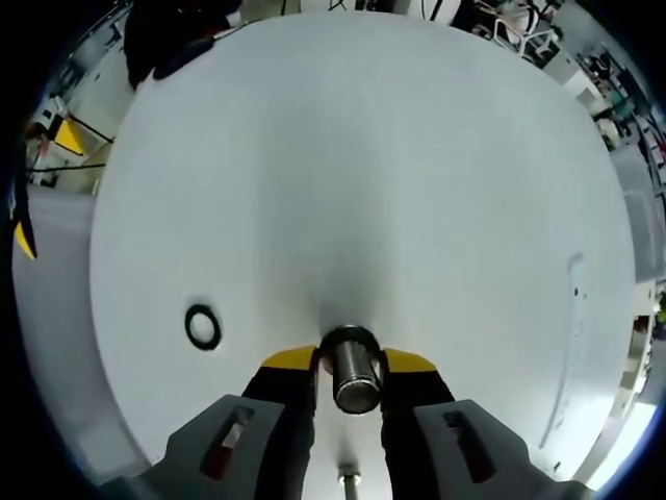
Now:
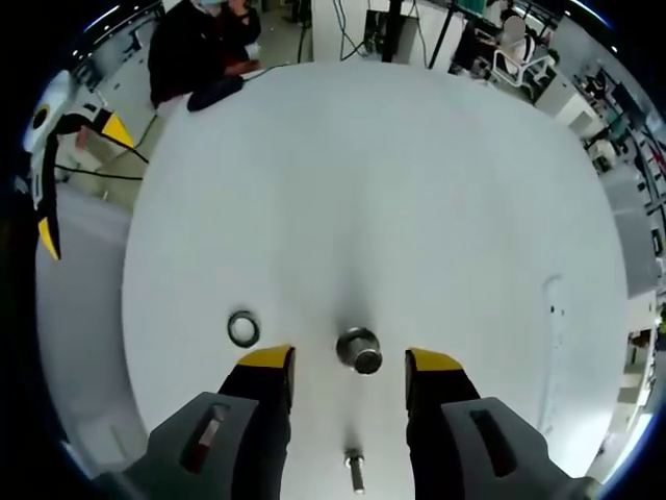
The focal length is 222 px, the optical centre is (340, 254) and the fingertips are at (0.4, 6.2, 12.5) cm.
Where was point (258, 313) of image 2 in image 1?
[218, 306]
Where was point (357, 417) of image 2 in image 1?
[351, 429]
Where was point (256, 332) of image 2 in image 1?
[216, 332]
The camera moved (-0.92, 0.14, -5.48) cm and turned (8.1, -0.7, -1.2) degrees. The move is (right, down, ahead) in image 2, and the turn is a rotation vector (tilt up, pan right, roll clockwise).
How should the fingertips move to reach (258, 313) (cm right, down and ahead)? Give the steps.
In image 1: (218, 306)
Lens distortion: too large to triangulate
Depth ≈ 18.6 cm
Right of the camera ≈ -7.4 cm
Down from the camera ≈ 5.3 cm
Offset = (right, down, depth) − fingertips = (-7.4, 5.3, 18.6) − (0.4, 6.2, 12.5) = (-7.8, -0.9, 6.1) cm
If I closed now, would that point be between the fingertips? no
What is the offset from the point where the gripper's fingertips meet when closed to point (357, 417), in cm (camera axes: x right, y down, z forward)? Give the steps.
In image 1: (351, 429)
Lens distortion: too large to triangulate
Depth ≈ 16.3 cm
Right of the camera ≈ 1.5 cm
Down from the camera ≈ 14.9 cm
Offset = (right, down, depth) − fingertips = (1.5, 14.9, 16.3) − (0.4, 6.2, 12.5) = (1.1, 8.7, 3.8) cm
If I closed now, would that point be between the fingertips? no
